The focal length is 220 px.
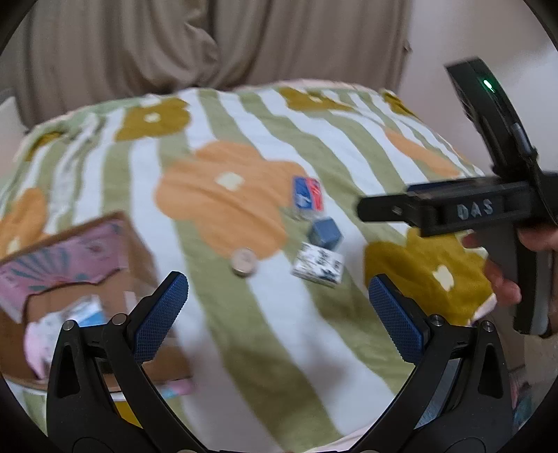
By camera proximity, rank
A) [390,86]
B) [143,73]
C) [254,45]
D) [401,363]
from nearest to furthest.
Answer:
1. [401,363]
2. [143,73]
3. [254,45]
4. [390,86]

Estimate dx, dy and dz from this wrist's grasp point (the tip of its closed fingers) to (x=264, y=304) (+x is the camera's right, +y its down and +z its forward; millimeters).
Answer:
(-17, 79, 117)

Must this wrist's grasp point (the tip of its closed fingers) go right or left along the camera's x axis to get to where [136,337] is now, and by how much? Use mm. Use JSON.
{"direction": "left", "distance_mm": 52}

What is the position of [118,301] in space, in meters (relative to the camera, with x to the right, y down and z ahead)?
(-0.206, 0.115, 0.201)

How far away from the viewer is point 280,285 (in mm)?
267

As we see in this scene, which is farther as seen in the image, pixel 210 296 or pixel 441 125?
pixel 441 125

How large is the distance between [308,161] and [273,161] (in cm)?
7.0

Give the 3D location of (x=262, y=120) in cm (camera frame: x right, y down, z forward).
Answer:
(-4.5, -25.6, 56.1)

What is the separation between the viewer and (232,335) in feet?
0.707

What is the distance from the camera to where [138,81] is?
0.629 m

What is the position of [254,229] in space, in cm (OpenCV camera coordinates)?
(-3.6, 2.5, 31.3)

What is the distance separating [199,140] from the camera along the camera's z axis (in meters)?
0.453

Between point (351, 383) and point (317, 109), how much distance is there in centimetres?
68.6

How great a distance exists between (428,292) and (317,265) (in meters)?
0.174

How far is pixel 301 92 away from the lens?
746 millimetres

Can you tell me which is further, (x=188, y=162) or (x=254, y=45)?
(x=254, y=45)

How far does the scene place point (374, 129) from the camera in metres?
0.492

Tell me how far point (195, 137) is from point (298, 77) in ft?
2.483

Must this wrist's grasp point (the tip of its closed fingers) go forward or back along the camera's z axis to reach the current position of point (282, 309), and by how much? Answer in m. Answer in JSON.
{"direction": "forward", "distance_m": 0.113}

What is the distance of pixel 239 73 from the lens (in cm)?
77.0

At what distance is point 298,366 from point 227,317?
0.335 ft

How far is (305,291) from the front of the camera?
0.862 feet

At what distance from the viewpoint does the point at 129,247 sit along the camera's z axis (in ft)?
0.533

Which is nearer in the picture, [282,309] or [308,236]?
[282,309]

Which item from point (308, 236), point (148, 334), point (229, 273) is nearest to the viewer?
point (148, 334)

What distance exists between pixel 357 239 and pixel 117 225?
335 mm

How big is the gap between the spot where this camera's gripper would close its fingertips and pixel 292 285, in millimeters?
151
